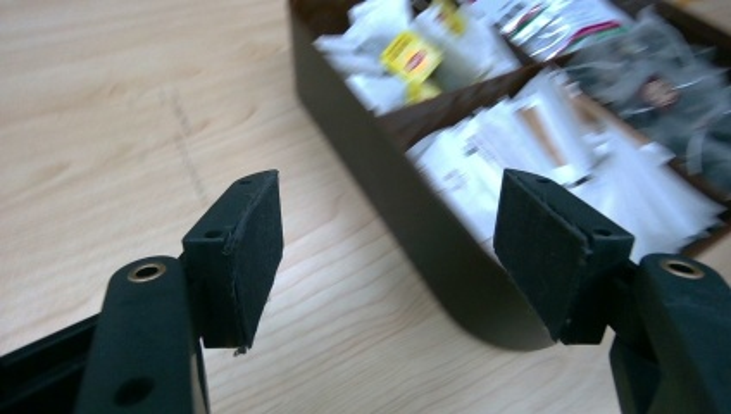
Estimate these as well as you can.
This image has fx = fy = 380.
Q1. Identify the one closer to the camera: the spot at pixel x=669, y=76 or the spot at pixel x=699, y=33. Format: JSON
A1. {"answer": "spot at pixel x=669, y=76"}

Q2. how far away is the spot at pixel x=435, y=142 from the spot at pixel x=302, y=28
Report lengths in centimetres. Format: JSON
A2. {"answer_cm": 9.8}

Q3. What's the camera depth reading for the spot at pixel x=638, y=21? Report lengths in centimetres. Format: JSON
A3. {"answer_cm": 26.7}

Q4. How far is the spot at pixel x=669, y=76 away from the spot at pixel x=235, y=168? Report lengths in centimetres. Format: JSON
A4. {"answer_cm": 26.0}

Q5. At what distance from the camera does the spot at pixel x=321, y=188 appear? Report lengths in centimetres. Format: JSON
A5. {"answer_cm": 22.2}

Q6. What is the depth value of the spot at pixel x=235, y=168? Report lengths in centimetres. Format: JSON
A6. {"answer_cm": 22.6}

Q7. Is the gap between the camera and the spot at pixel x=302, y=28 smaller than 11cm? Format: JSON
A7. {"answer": false}

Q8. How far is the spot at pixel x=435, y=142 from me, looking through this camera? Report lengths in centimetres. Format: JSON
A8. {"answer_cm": 20.6}

